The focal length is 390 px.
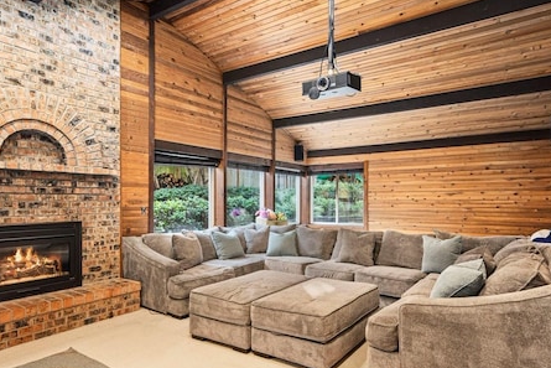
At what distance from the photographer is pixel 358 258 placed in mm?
5061

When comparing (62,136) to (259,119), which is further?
(259,119)

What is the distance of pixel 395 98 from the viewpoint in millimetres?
6699

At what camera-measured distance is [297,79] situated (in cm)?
678

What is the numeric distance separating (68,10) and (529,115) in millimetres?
6854

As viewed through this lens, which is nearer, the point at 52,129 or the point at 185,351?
the point at 185,351

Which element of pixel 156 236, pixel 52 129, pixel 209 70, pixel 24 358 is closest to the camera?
pixel 24 358

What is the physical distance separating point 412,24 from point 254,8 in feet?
6.57

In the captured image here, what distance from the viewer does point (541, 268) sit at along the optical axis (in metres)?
2.70

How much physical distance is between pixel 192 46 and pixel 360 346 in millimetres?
4935

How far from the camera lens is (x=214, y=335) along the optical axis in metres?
3.34

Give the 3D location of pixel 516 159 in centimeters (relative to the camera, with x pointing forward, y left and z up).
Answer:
(691, -418, 42)

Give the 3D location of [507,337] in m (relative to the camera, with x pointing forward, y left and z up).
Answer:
(2.20, -1.29, -0.86)

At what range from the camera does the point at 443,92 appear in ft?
20.7

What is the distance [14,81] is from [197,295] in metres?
2.76

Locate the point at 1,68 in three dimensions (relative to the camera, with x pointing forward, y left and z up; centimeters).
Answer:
(369, 264, 111)

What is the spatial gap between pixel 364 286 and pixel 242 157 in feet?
13.5

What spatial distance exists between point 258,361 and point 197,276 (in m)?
1.54

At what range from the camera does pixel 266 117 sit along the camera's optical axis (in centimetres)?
791

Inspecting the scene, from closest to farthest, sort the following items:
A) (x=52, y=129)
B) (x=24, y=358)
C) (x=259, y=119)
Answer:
(x=24, y=358) < (x=52, y=129) < (x=259, y=119)

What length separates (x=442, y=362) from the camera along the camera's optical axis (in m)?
2.39

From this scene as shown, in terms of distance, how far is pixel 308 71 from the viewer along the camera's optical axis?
642 cm

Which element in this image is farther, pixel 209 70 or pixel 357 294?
pixel 209 70
